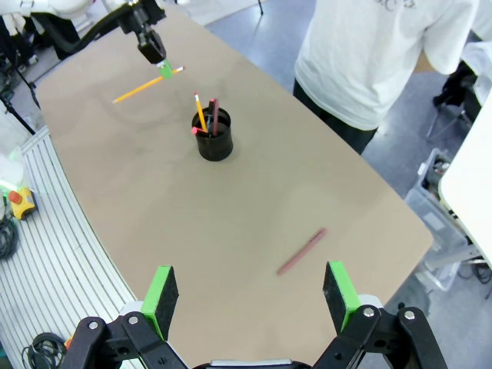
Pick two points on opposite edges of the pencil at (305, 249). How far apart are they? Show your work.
Real size ≈ 13.9 cm
Endpoints: (279, 275), (326, 229)
Apparent size = √((326 - 279)² + (275 - 229)²) = 66 px
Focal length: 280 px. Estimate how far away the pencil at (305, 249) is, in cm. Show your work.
Distance = focal length · real size / apparent size = 280 · 13.9 / 66 = 59.0 cm
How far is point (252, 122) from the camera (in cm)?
68.0
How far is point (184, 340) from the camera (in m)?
0.499
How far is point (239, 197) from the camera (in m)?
0.609
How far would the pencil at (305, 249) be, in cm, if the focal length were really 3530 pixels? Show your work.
Distance = focal length · real size / apparent size = 3530 · 13.9 / 66 = 743.4 cm
